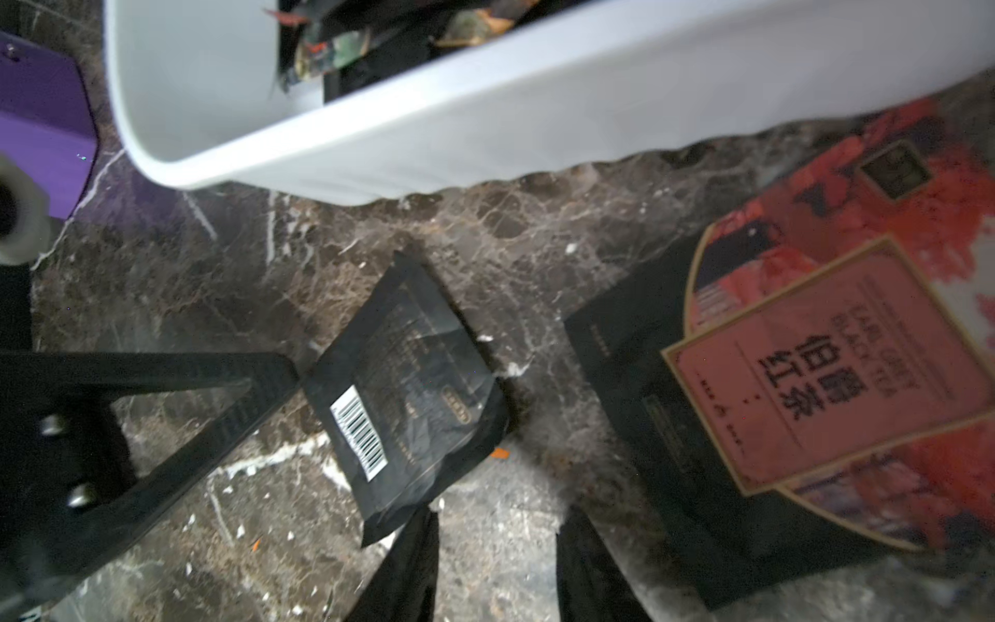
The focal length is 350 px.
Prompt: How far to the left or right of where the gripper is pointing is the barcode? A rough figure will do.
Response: 6 centimetres to the left

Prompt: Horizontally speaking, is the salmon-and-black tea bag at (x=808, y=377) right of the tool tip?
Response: yes

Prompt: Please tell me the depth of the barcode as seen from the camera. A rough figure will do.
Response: 15 centimetres

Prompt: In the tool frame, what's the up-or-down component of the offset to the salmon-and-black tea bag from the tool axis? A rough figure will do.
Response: 4 centimetres up

